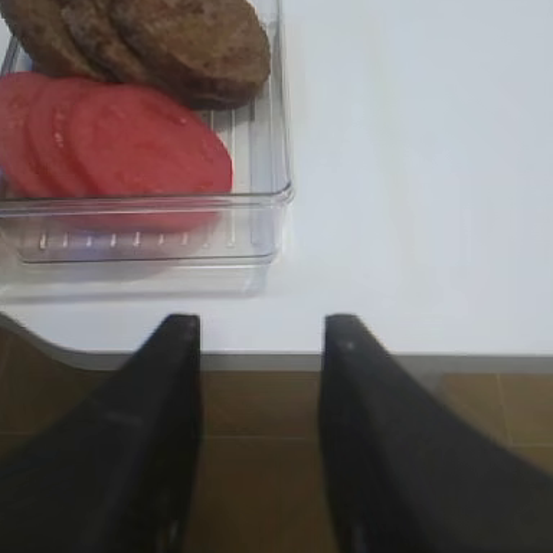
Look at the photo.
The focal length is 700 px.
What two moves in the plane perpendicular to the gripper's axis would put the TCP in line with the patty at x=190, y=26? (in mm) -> Left 35mm / up 28mm.
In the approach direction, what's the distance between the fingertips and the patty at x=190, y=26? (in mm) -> Approximately 274mm.
